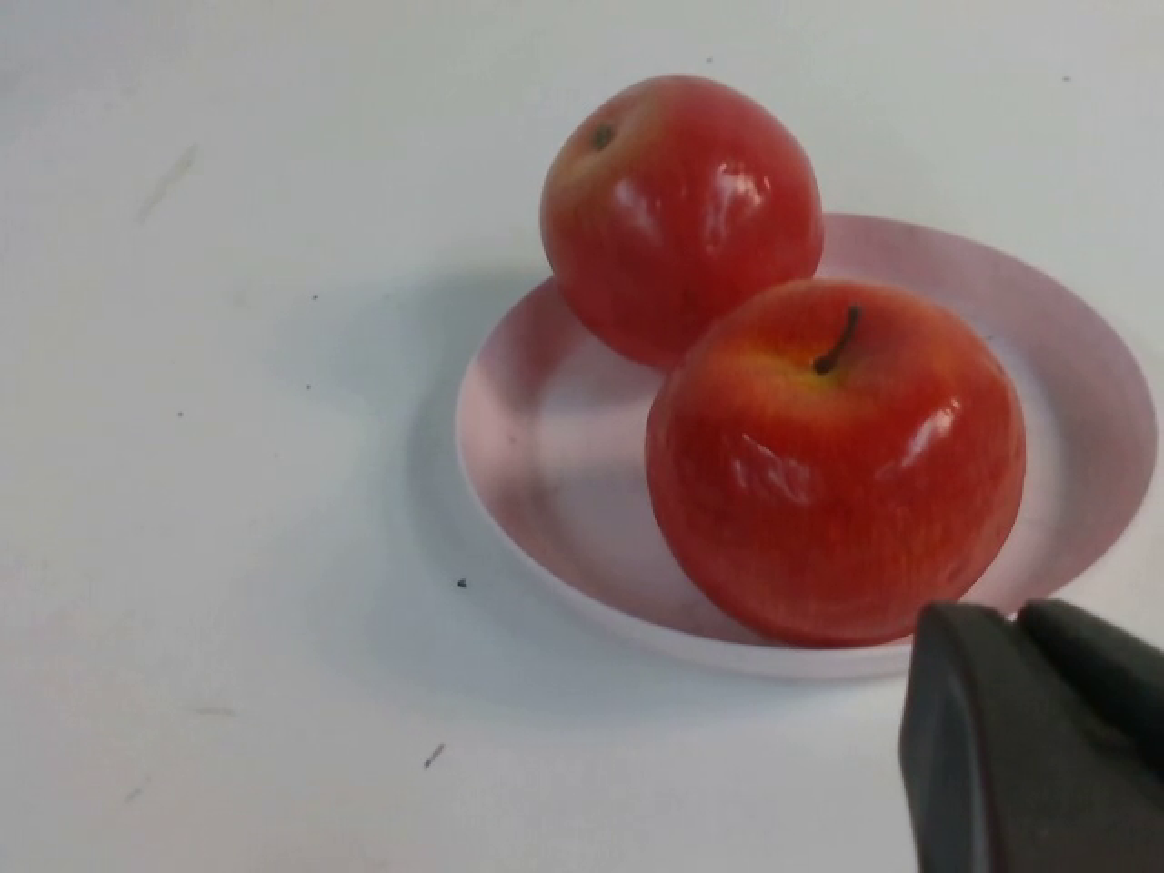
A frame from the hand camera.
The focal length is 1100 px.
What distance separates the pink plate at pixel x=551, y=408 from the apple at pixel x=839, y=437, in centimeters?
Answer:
approximately 11.4 cm
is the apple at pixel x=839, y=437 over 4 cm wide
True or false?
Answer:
true
